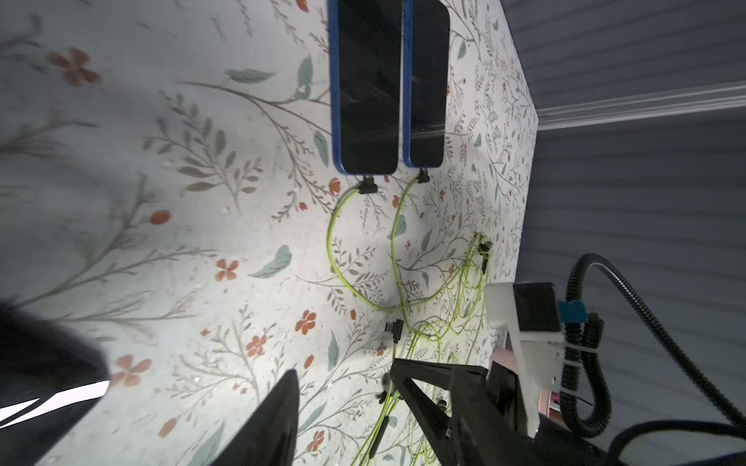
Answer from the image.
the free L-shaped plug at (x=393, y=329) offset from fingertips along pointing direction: 13.5 centimeters.
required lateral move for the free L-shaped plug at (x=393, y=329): Right.
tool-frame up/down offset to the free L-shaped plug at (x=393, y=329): Down: 11.5 centimeters.
